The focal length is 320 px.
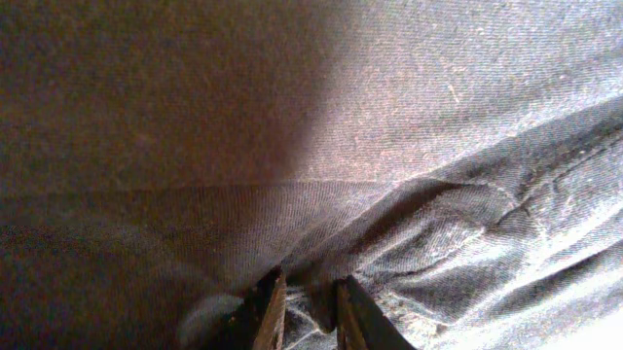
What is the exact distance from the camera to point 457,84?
0.219ft

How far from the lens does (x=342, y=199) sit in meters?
0.076

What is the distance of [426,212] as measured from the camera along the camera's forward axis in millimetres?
81

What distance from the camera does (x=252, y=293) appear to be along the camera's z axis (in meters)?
0.077

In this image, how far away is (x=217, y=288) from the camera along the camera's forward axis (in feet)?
0.258

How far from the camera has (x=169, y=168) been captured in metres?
0.061

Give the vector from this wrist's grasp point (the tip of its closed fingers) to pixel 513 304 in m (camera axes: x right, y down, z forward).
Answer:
(0.071, 0.011, 0.013)

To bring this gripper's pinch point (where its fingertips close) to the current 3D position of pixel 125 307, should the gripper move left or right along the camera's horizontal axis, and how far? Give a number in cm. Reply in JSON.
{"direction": "left", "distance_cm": 4.3}

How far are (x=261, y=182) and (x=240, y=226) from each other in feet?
0.039

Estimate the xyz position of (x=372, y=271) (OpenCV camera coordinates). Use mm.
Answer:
(17, 27, 88)

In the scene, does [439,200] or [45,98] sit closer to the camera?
[45,98]

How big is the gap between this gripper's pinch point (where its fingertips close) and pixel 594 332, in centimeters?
14.5

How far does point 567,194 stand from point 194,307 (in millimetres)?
99

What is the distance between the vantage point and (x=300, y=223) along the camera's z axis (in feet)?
0.248

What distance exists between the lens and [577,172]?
0.080 meters

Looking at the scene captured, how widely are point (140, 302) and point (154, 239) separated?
19 mm

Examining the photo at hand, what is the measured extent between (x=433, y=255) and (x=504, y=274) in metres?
0.027

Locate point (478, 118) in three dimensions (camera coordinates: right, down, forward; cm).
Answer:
(3.8, -1.3, 7.2)

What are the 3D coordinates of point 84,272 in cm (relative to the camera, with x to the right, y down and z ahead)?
(-4.9, 2.1, 6.7)

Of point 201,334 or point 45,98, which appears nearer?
point 45,98

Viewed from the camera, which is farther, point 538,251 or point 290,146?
point 538,251

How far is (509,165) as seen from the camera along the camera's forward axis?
8.0cm

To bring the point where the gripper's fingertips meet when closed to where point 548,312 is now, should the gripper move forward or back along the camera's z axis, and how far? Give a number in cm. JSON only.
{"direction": "forward", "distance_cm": 3.0}
